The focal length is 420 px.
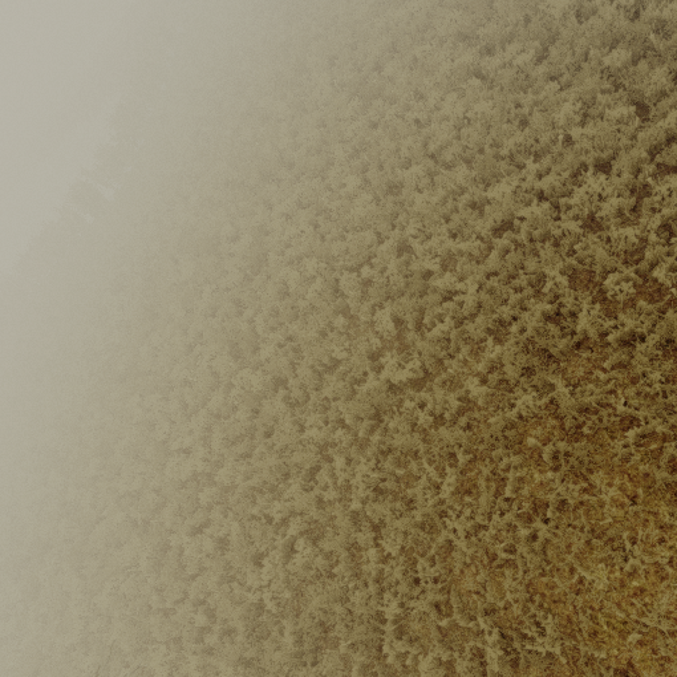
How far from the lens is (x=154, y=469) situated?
12.6m

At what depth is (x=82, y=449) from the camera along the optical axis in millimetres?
15384

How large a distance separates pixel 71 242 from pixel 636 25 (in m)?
29.5

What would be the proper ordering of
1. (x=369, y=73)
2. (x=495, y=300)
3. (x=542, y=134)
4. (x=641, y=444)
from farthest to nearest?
(x=369, y=73) → (x=542, y=134) → (x=495, y=300) → (x=641, y=444)

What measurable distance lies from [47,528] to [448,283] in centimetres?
1568

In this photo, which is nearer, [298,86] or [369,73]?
[369,73]

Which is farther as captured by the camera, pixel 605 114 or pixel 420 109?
pixel 420 109

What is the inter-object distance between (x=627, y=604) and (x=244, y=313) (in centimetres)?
1093

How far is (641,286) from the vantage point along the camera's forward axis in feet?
21.8

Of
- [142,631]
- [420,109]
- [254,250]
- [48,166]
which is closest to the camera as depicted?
[142,631]

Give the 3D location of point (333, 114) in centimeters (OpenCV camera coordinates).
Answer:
(-9, -726, 1448)

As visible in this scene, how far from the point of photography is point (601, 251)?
266 inches

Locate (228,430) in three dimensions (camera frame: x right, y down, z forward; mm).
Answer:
(-2828, 2442, 11153)

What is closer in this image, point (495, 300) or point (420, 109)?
point (495, 300)

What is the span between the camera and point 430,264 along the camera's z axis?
9058mm

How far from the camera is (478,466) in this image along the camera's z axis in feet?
23.2

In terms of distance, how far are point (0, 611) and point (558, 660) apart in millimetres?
18063

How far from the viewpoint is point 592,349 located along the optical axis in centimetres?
671

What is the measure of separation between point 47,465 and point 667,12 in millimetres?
22596

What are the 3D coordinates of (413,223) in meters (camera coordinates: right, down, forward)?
(1.82, -2.71, 10.25)

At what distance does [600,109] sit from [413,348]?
5.82 m

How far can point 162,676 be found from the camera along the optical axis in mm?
9192

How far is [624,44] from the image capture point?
8313 mm
